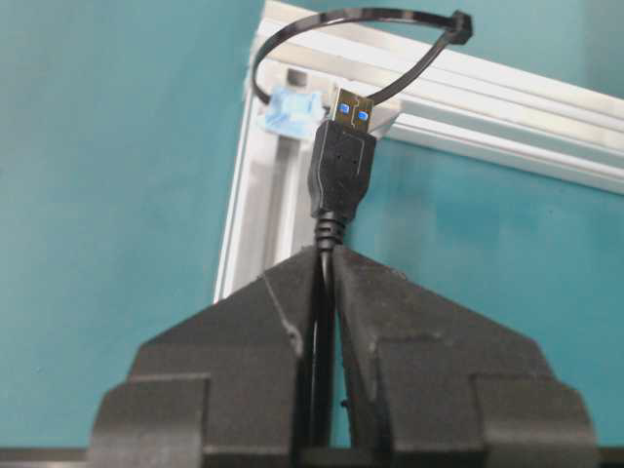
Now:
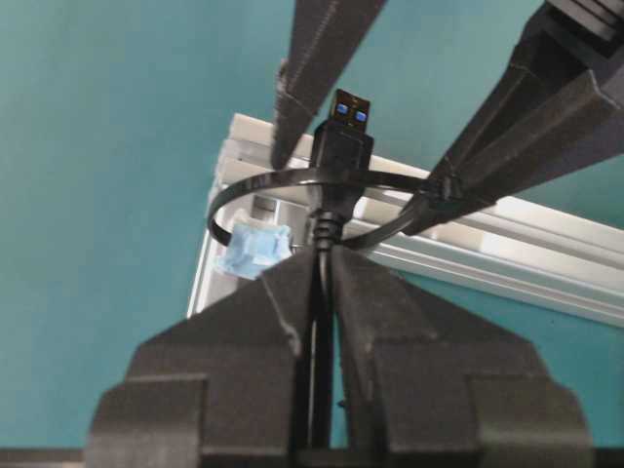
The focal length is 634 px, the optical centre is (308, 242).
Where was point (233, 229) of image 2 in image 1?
[272, 92]
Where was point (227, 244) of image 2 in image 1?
[268, 103]
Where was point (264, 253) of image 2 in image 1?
[301, 110]
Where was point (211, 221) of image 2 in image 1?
[252, 82]
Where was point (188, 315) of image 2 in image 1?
[235, 177]
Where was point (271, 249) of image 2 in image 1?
[306, 108]
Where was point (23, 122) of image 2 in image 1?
[77, 21]
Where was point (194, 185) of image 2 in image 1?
[231, 74]
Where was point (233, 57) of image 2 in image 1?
out of view
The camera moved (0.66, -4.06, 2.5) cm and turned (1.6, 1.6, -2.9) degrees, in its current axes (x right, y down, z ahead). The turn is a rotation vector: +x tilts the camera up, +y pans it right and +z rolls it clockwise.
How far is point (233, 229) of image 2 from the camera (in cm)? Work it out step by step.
In image 1: (272, 92)
Lens distortion: small
Without the rotation = (272, 92) rotated by (-1.6, -1.6, 2.9) degrees = (262, 108)
Disparity in y = 108 - 229 = -121 px
Pixels from centre = 108 - 242 = -134 px
Depth = (focal length * move down - pixels from centre * move ahead) / disparity = (634 * (-4.06) - (-134) * 2.5) / (-121) = (-2574.04 - (-335)) / (-121) = -2239.04 / (-121) = 18.5 cm
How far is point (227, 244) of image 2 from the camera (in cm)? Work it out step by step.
In image 1: (268, 103)
Lens distortion: small
Without the rotation = (268, 103) rotated by (-1.6, -1.6, 2.9) degrees = (257, 119)
Disparity in y = 119 - 244 = -125 px
Pixels from centre = 119 - 242 = -123 px
Depth = (focal length * move down - pixels from centre * move ahead) / disparity = (634 * (-4.06) - (-123) * 2.5) / (-125) = (-2574.04 - (-307.5)) / (-125) = -2266.54 / (-125) = 18.1 cm
